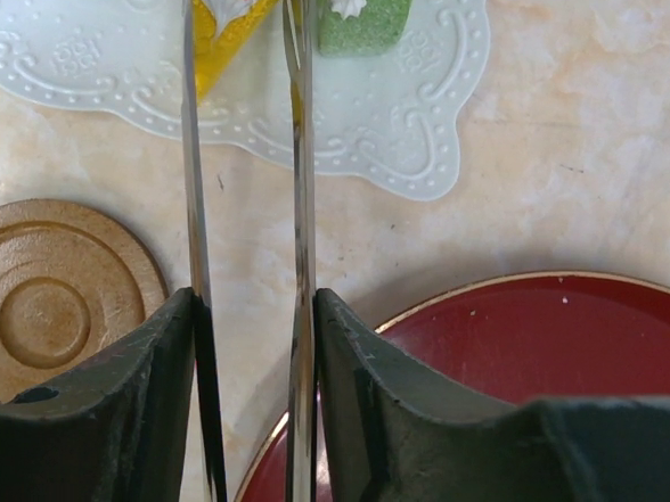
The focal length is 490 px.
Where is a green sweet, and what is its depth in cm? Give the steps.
Location: (361, 35)
Endpoints: (324, 6), (409, 6)
Size in the image = 409 - 324 = 85 px
True size: about 3.4 cm
Distance from the camera = focal length * true size / size in the image = 490 * 3.4 / 85 = 19.6 cm
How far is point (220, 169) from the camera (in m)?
0.229
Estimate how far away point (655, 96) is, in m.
0.241
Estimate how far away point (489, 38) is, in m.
0.214
